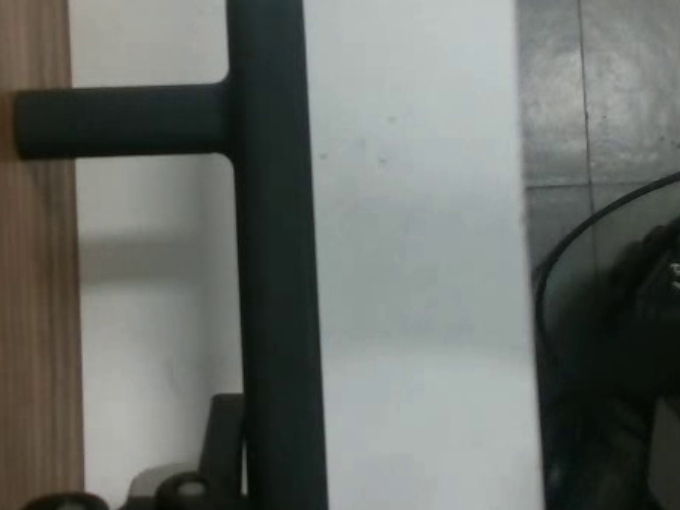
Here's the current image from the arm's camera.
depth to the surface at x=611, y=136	857 mm
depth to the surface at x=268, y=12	153 mm
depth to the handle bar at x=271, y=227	151 mm
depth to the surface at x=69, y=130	156 mm
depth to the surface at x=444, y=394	249 mm
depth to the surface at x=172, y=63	251 mm
